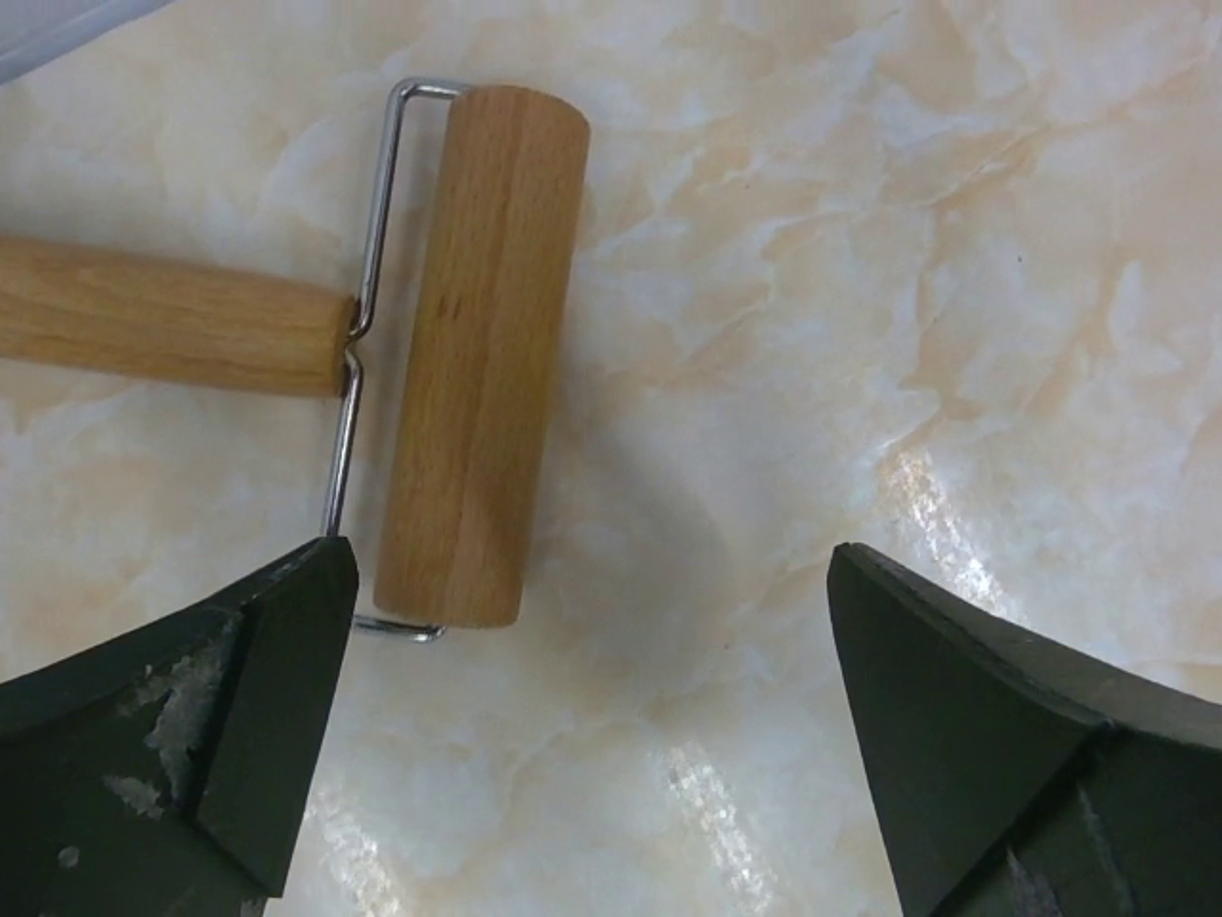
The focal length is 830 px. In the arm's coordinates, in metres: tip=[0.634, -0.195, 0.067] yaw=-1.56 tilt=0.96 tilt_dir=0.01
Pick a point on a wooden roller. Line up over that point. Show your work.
Wooden roller: at (478, 352)
Where the gripper would land: (586, 559)
Gap right in the picture ~ -0.022 m
Gap up in the picture ~ 0.041 m
Picture right, in the arm's axes = (cos(yaw), sin(yaw)) = (cos(-1.56), sin(-1.56)) = (0.011, -1.000)
Picture up, in the arm's axes = (-sin(yaw), cos(yaw)) = (1.000, 0.011)
Move = gap right * picture right + gap up * picture up = -0.022 * (0.011, -1.000) + 0.041 * (1.000, 0.011) = (0.041, 0.022) m
New position = tip + move = (0.634, -0.195) + (0.041, 0.022) = (0.675, -0.173) m
Length of the move = sqrt(0.041**2 + 0.022**2) = 0.047 m
Lined up already (within 0.02 m)? 0.047 >= 0.02, so no
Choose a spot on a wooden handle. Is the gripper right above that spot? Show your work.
Wooden handle: at (107, 312)
Where the gripper would land: (586, 559)
Gap right in the picture ~ -0.092 m
Gap up in the picture ~ 0.048 m
Picture right, in the arm's axes = (cos(yaw), sin(yaw)) = (cos(-1.56), sin(-1.56)) = (0.011, -1.000)
Picture up, in the arm's axes = (-sin(yaw), cos(yaw)) = (1.000, 0.011)
Move = gap right * picture right + gap up * picture up = -0.092 * (0.011, -1.000) + 0.048 * (1.000, 0.011) = (0.047, 0.093) m
New position = tip + move = (0.634, -0.195) + (0.047, 0.093) = (0.681, -0.102) m
Length of the move = sqrt(0.047**2 + 0.093**2) = 0.104 m
Lined up (within 0.02 m)? 0.104 >= 0.02, so no
